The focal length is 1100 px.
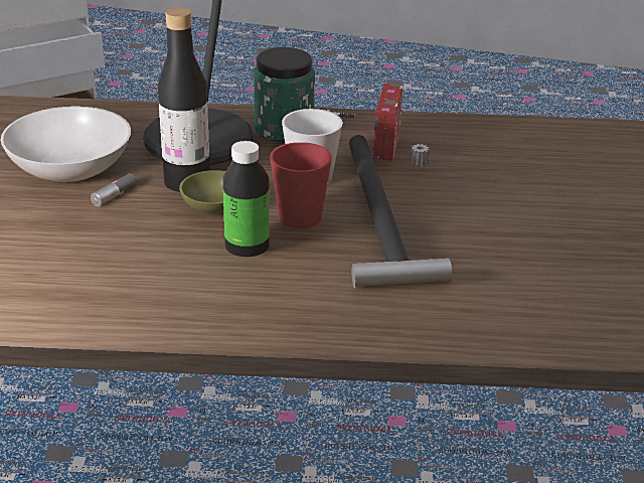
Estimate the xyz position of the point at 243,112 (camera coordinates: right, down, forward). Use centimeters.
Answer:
(-11.5, -18.9, 161.5)

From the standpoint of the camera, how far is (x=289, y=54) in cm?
151.7

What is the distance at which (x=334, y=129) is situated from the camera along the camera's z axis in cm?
143.3

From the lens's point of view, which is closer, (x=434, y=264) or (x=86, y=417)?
(x=434, y=264)

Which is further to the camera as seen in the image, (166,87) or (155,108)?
(155,108)

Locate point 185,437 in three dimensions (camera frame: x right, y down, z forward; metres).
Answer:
(-0.287, 0.412, 2.325)

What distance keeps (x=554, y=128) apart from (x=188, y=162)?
1.792ft

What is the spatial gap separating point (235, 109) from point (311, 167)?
0.302 metres

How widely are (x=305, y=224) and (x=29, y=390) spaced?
51.51 inches

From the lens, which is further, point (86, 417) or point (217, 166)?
point (86, 417)

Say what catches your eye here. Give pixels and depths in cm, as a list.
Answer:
- bowl (204, 191): 140.5 cm
- jar (281, 89): 148.8 cm
- bottle (182, 105): 134.9 cm
- battery (114, 189): 138.8 cm

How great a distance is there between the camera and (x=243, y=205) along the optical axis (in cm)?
125.5

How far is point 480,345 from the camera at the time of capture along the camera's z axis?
1.159 meters

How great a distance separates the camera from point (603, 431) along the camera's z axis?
7.753 feet

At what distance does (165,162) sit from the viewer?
1406 mm

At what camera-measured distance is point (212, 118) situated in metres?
1.556

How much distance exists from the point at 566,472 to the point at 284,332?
1.269 metres

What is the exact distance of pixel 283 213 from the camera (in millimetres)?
1344
